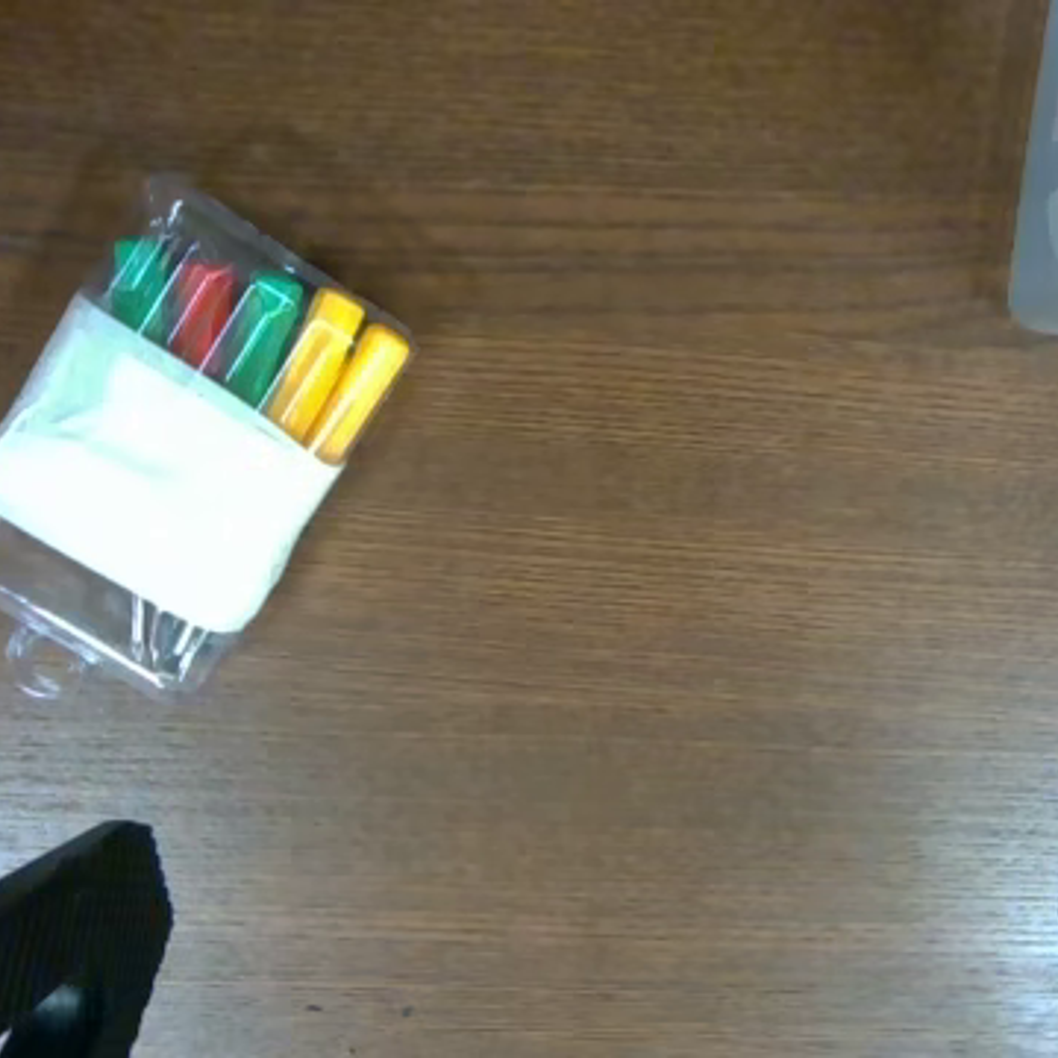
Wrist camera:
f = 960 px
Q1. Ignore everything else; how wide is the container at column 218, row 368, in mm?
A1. 69 millimeters

